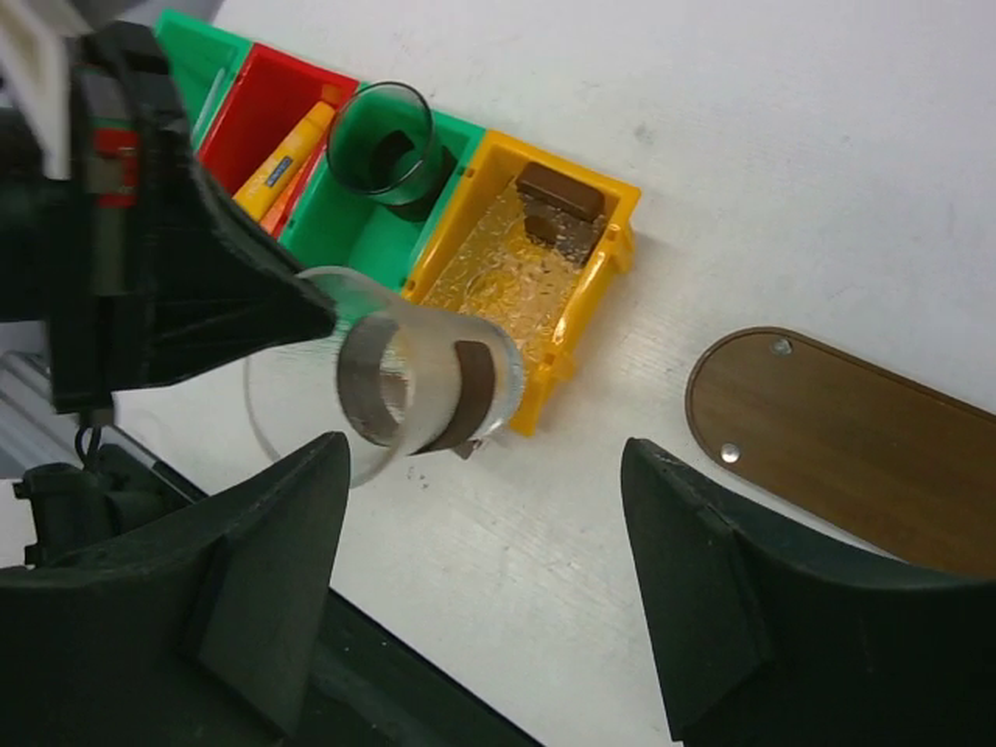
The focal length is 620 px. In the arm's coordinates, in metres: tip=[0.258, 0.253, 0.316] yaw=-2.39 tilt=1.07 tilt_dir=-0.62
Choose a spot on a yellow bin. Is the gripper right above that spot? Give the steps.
Yellow bin: pixel (503, 156)
Spot straight below the gripper: (633, 467)
Error right in the picture ≈ -0.072 m
Error up in the picture ≈ 0.211 m
Picture right, in the arm's axes = (cos(yaw), sin(yaw)) = (cos(-2.39), sin(-2.39)) = (-0.731, -0.683)
Picture up, in the arm's axes = (-sin(yaw), cos(yaw)) = (0.683, -0.731)
Move = error right · picture right + error up · picture up = -0.072 · (-0.731, -0.683) + 0.211 · (0.683, -0.731) = (0.197, -0.105) m
Target = tip + move = (0.258, 0.253) + (0.197, -0.105) = (0.455, 0.148) m
Length of the move = √(0.197² + (-0.105)²) = 0.223 m
Lined up (within 0.02 m)? 0.223 ≥ 0.02, so no
